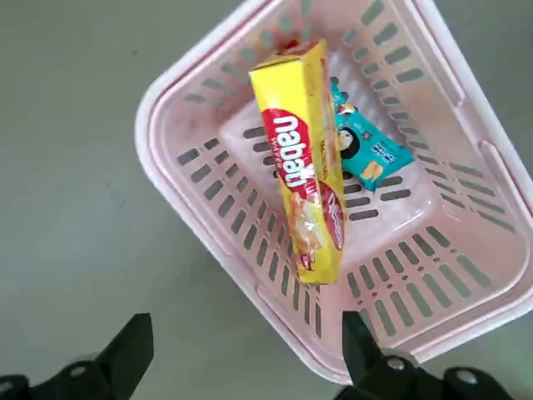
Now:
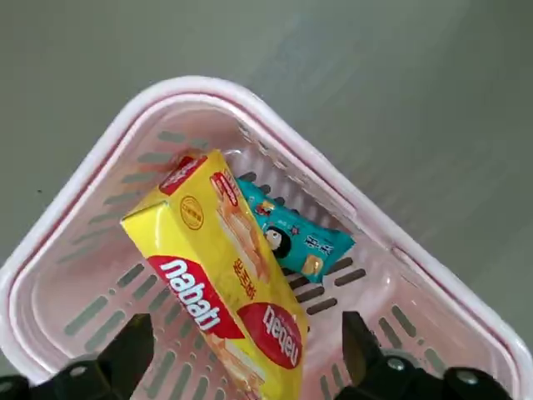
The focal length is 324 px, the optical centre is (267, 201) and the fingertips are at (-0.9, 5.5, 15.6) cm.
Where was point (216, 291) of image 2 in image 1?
[311, 155]
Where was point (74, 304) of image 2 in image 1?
[181, 144]
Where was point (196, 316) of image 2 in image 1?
[289, 172]
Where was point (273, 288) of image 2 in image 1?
[336, 182]
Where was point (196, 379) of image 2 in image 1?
[260, 239]
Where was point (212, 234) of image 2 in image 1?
[316, 107]
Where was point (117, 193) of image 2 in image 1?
[250, 47]
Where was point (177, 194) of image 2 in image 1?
[305, 58]
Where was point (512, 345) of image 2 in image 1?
out of view
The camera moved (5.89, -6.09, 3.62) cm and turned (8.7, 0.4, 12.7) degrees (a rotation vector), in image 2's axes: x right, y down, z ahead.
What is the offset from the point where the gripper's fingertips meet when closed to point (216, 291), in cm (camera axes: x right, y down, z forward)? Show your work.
In image 1: (311, 155)
Lens distortion: small
Without the rotation = (311, 155) rotated by (-8.7, -0.4, -12.7) degrees = (303, 196)
Shift in y = 196 - 291 = -95 px
Pixels from centre = 196 - 201 = -5 px
Depth = (focal length · move down - pixels from centre · move ahead) / shift = (324 · (-6.09) - (-5) · 3.62) / (-95) = (-1973.16 - (-18.1)) / (-95) = -1955.06 / (-95) = 20.6 cm
Right of the camera = (x - centre x) · depth / focal length = (216 - 267) · 20.6 / 324 = -3.2 cm
Down from the camera = (y - centre y) · depth / focal length = (291 - 201) · 20.6 / 324 = 5.7 cm
From the fingertips = (right, down, depth) - fingertips = (-3.2, 5.7, 20.6) - (-0.9, 5.5, 15.6) = (-2.3, 0.2, 5.0) cm
Between the fingers? no
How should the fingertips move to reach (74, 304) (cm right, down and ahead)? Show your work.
In image 1: (181, 144)
Lens distortion: small
Without the rotation = (181, 144) rotated by (-8.7, -0.4, -12.7) degrees = (175, 214)
Shift in x = 175 - 74 = 101 px
Pixels from centre = 175 - 267 = -92 px
Depth = (focal length · move right - pixels from centre · move ahead) / shift = (324 · 5.89 - (-92) · 3.62) / 101 = (1908.36 - (-333.04)) / 101 = 2241.4 / 101 = 22.2 cm
Right of the camera ≈ -13.4 cm
Down from the camera ≈ 7.2 cm
From the fingertips = (right, down, depth) - fingertips = (-13.4, 7.2, 22.2) - (-0.9, 5.5, 15.6) = (-12.5, 1.7, 6.6) cm
Between the fingers? no
